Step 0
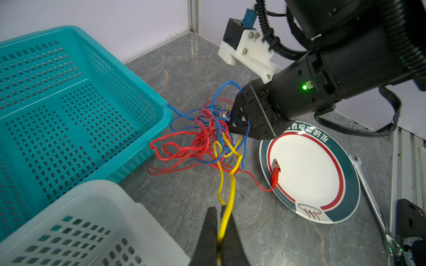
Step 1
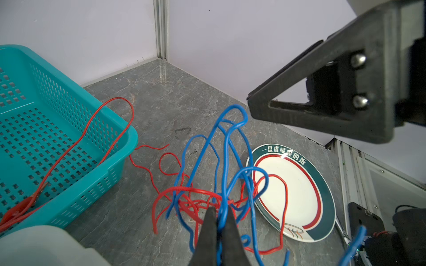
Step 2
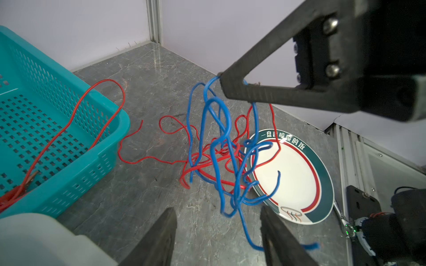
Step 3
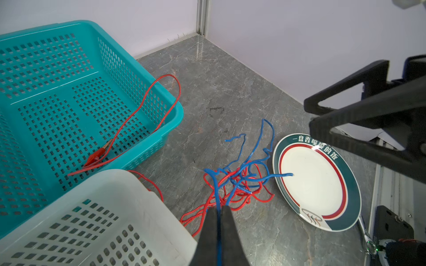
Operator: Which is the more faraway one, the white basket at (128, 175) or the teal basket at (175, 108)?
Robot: teal basket
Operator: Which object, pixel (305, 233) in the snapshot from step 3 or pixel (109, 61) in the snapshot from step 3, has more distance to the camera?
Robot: pixel (109, 61) in the snapshot from step 3
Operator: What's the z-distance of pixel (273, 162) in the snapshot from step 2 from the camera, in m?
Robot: 0.343
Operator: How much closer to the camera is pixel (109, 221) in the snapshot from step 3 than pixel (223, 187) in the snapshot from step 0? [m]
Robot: 0.062
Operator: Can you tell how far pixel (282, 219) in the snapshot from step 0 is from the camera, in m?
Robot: 0.265
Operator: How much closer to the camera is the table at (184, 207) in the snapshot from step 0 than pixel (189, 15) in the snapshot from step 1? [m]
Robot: 0.252
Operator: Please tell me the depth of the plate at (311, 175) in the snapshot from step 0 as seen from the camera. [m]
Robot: 0.309
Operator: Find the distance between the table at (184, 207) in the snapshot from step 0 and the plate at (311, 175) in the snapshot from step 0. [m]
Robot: 0.259
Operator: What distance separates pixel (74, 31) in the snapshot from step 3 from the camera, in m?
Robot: 0.333
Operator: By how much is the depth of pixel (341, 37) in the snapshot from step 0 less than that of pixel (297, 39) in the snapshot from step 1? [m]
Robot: 0.287
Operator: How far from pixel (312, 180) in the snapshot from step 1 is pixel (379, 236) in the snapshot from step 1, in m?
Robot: 0.130
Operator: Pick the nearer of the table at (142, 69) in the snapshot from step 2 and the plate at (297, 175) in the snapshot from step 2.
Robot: plate
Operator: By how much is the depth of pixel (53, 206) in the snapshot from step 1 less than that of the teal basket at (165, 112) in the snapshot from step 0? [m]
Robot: 0.082
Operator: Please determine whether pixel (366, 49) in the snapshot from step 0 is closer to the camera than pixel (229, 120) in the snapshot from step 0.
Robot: Yes.
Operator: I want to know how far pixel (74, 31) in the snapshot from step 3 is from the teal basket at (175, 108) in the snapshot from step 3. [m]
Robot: 0.311
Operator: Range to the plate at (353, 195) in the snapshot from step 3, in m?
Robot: 0.324
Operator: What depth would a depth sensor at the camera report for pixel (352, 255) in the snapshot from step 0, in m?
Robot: 0.247
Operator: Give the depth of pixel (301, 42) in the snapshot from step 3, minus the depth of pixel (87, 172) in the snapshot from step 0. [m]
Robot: 0.172
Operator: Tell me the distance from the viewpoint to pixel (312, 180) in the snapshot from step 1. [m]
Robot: 0.357
